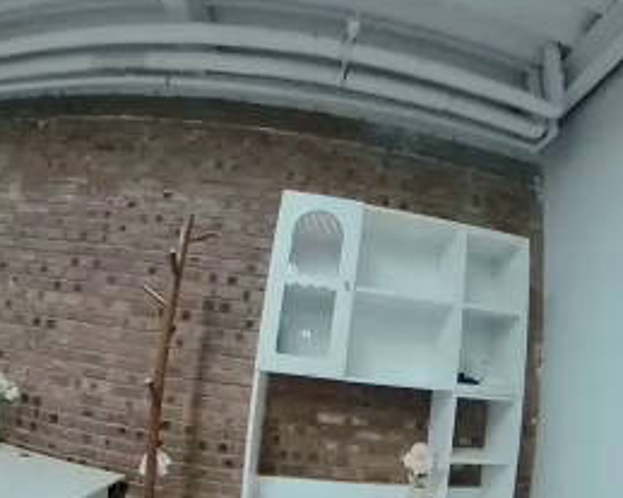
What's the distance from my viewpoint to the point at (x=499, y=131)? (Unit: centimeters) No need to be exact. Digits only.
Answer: 173
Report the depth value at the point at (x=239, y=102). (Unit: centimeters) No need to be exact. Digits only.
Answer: 193
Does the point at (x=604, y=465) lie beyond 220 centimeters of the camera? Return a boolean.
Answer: False
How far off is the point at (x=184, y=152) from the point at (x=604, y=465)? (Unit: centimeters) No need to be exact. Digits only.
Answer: 236
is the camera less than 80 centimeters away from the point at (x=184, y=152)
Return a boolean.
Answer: False
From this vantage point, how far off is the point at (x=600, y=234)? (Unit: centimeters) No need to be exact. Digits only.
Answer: 138
